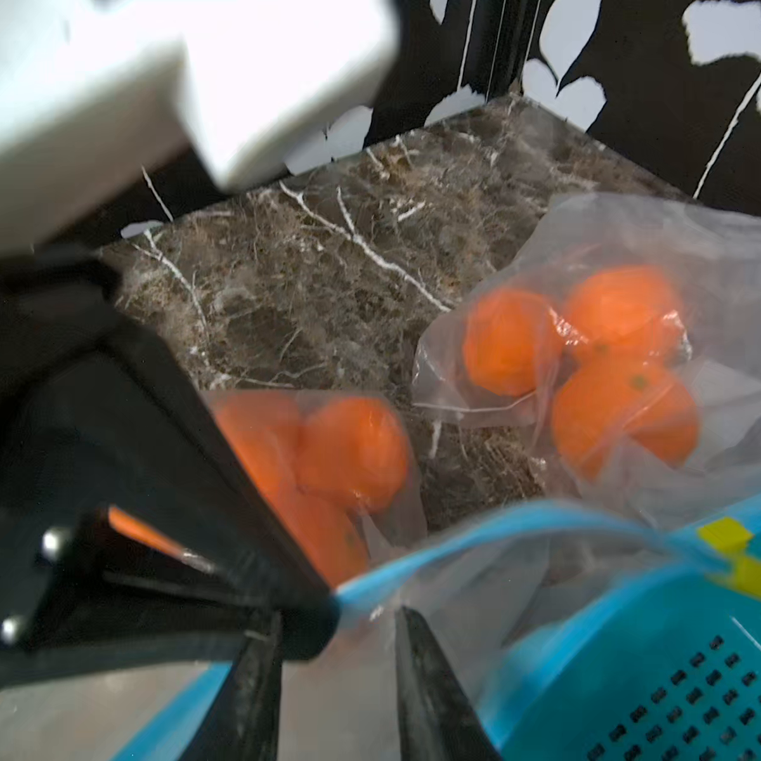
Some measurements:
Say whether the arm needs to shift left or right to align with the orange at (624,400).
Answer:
Right!
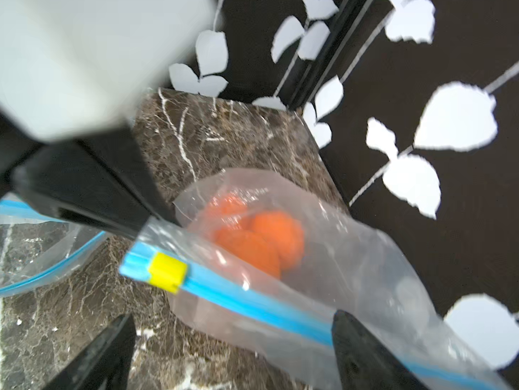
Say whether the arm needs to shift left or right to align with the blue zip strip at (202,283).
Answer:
Left!
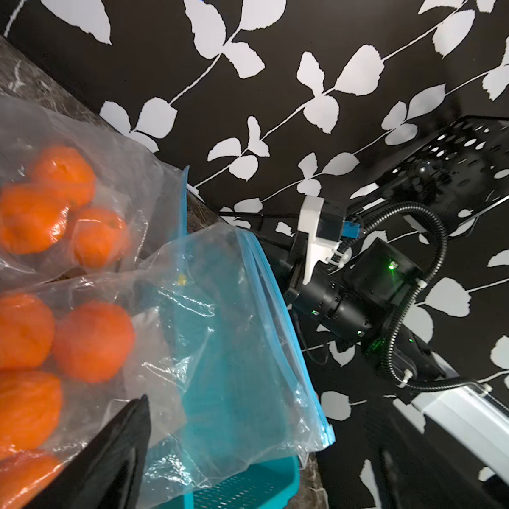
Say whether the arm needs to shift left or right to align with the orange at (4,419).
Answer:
Left!
